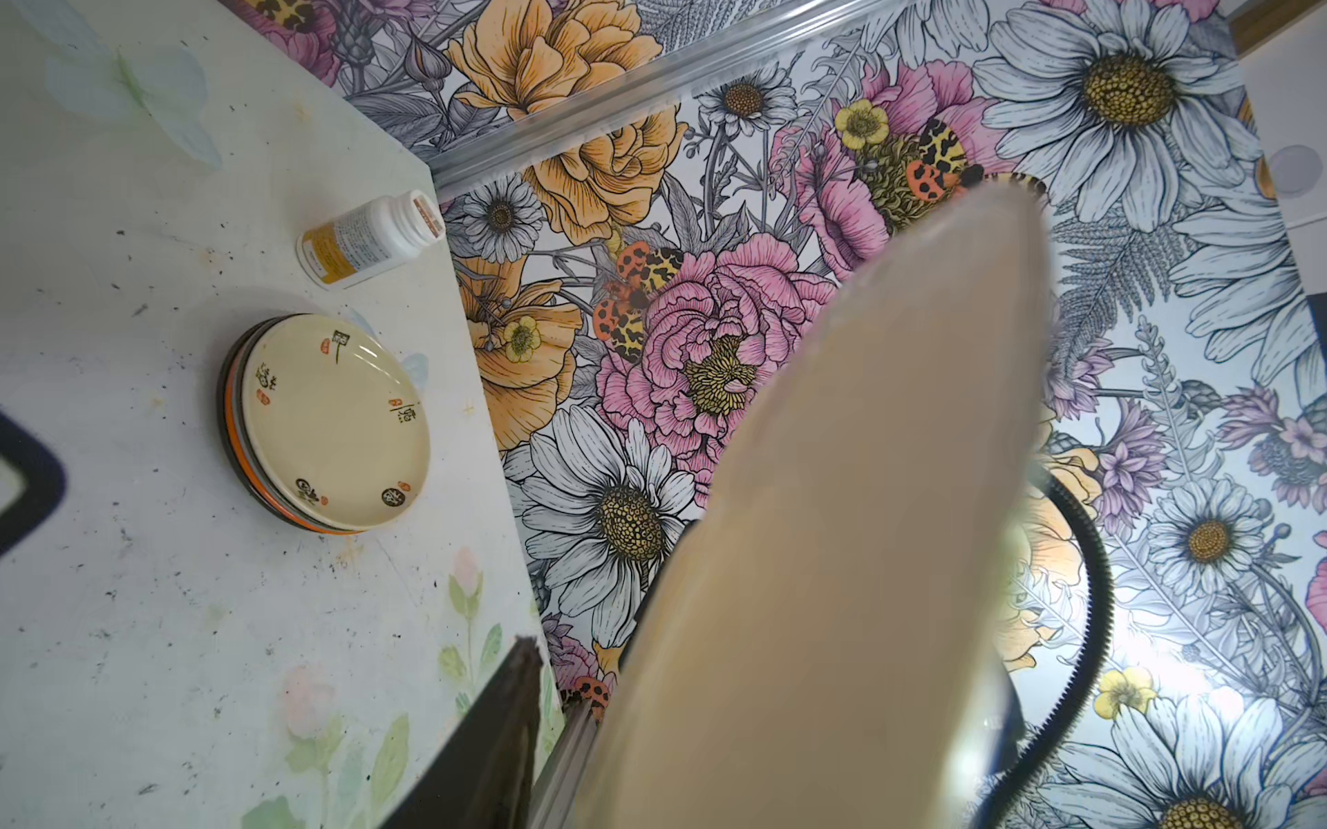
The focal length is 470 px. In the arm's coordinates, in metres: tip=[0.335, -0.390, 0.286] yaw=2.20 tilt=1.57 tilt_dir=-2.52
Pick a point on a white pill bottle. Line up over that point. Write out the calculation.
White pill bottle: at (367, 241)
Spot straight below the gripper: left of the image
Gap right in the image: about -0.095 m, ignoring height (the point only appears right of the landing spot because of the viewpoint)
Gap up in the image: about 0.321 m
Image right, in the arm's axes = (cos(yaw), sin(yaw)) = (cos(2.20), sin(2.20)) = (-0.589, 0.808)
Image up, in the arm's axes = (-sin(yaw), cos(yaw)) = (-0.808, -0.589)
Move = gap right * image right + gap up * image up = -0.095 * (-0.589, 0.808) + 0.321 * (-0.808, -0.589) = (-0.203, -0.266) m
New position = tip + move = (0.335, -0.390) + (-0.203, -0.266) = (0.132, -0.656) m
Length of the move = sqrt((-0.203)^2 + (-0.266)^2) = 0.335 m
Lined up before moving (within 0.02 m)? 0.335 >= 0.02, so no
